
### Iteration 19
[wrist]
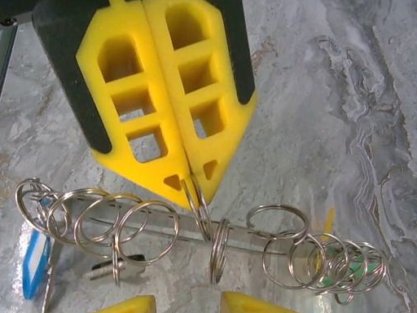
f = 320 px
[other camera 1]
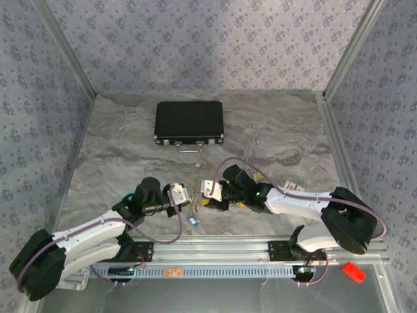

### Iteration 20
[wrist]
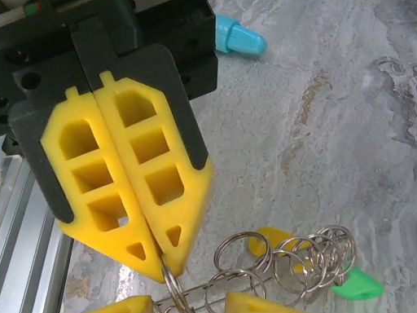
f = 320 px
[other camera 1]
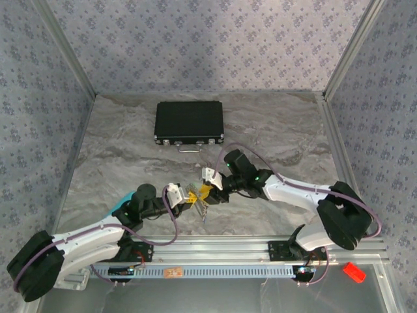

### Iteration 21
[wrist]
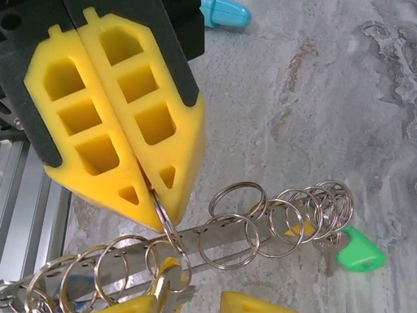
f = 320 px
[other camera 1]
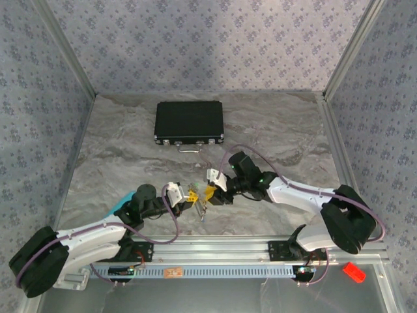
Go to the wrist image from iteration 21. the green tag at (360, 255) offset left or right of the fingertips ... right: 3.8 inches
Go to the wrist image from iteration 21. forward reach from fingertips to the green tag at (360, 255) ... 2.9 inches
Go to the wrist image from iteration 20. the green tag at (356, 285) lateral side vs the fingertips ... right
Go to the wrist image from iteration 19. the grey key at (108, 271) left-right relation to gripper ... left
